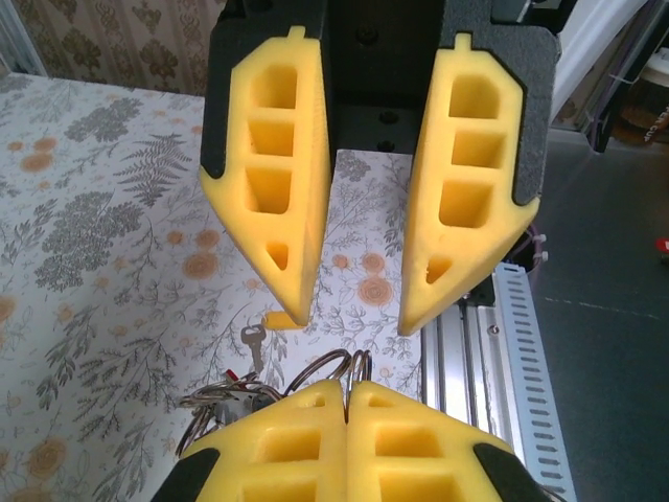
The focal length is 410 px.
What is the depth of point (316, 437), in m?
0.071
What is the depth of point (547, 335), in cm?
44.6
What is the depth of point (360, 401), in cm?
8.0
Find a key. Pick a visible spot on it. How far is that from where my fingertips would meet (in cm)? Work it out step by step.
Where the fingertips would meet: at (345, 400), depth ≈ 9.4 cm
Key: at (254, 334), depth ≈ 42.0 cm
Forward = object depth - fingertip depth = 42.0 - 9.4 = 32.6 cm
Right of the fingertips ≈ -8.8 cm
Down from the fingertips ≈ 5.1 cm
Distance = sqrt(forward^2 + right^2 + down^2) = sqrt(32.6^2 + (-8.8)^2 + 5.1^2) = 34.1 cm
